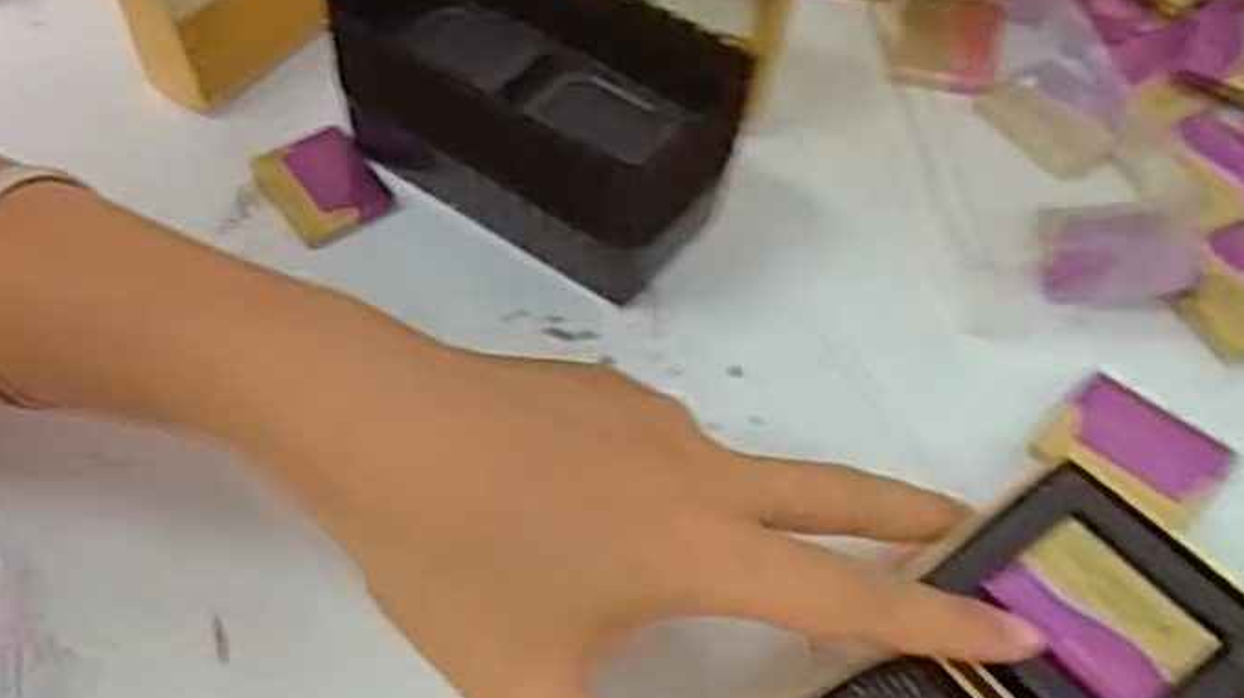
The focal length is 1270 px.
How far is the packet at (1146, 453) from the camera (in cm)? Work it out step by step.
Edge pixels: (1056, 406), (1219, 493)
Physical size ≈ 4.7 cm
Apparent size = sqrt((1219 - 1056)^2 + (493 - 406)^2) = 185 px
Distance from the camera = focal length * physical size / apparent size = 1270 * 4.7 / 185 = 32.3 cm
